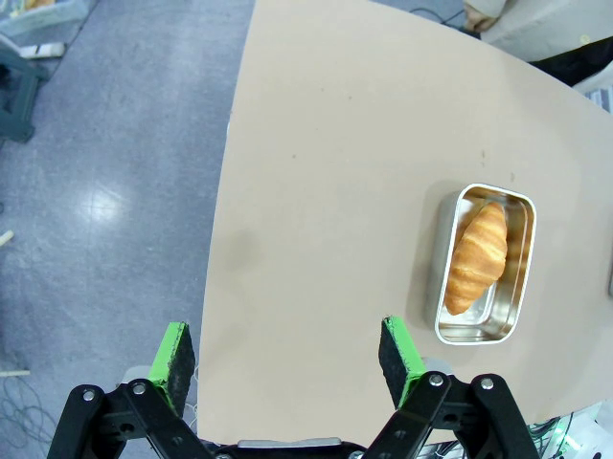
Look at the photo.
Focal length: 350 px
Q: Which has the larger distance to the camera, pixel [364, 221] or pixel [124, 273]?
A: pixel [124, 273]
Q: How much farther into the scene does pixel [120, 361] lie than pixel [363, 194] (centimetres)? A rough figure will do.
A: about 84 centimeters
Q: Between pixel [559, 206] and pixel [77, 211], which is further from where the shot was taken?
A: pixel [77, 211]
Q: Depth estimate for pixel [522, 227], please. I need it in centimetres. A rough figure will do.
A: about 38 centimeters
